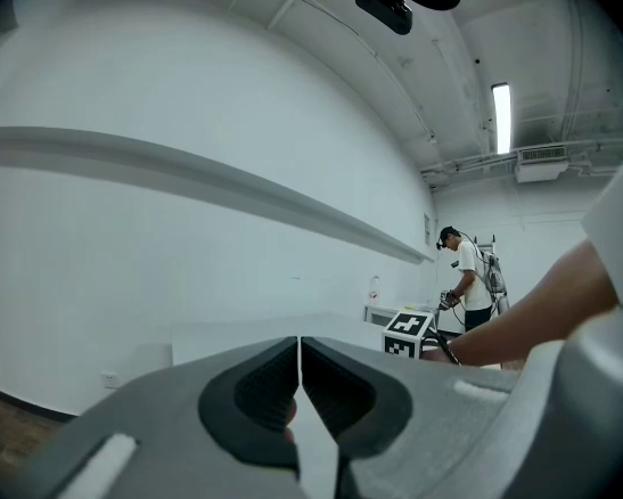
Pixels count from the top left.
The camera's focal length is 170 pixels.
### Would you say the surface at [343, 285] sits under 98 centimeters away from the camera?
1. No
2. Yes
1

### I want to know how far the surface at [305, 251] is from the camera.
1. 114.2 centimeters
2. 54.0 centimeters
1

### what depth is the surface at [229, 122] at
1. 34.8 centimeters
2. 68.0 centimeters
2

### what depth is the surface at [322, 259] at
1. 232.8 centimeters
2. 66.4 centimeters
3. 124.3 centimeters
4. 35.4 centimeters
3

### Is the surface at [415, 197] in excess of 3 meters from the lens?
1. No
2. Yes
1

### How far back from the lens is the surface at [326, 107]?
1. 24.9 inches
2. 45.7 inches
2

